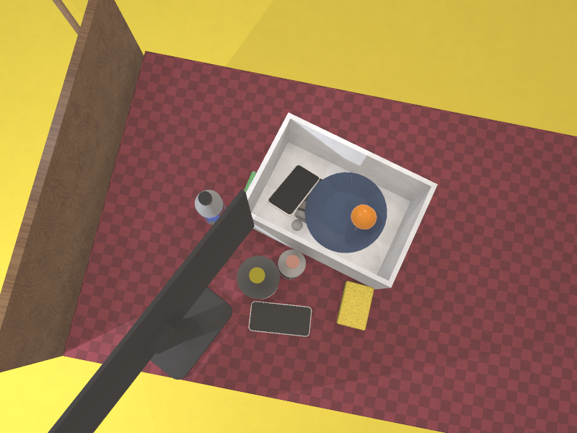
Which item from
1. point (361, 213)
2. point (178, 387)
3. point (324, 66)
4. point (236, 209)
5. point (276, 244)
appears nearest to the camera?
point (236, 209)

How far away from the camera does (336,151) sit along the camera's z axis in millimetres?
1167

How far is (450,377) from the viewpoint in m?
1.180

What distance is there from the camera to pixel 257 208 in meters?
1.235

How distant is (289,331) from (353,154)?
459 mm

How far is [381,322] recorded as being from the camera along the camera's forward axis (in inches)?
47.15

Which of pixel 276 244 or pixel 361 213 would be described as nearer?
pixel 361 213

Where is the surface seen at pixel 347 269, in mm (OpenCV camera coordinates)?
(136, 123, 1105)

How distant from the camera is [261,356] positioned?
3.854ft

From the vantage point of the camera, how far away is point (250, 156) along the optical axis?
4.139ft

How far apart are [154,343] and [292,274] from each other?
34.2cm

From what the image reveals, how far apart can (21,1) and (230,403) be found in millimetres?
1888

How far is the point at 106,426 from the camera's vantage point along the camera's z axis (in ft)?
5.786

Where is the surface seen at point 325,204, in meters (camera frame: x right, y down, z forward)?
(0.092, -0.029, 1.179)

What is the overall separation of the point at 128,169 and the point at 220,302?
16.58 inches

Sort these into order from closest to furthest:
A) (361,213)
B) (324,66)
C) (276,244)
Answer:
(361,213), (276,244), (324,66)

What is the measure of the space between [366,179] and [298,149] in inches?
8.51

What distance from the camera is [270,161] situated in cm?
112.6

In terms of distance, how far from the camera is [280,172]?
49.34 inches

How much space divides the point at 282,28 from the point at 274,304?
4.428ft

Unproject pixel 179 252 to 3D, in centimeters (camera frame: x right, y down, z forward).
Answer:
(-27.6, 9.3, 121.2)

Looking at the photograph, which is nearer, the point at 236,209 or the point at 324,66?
the point at 236,209
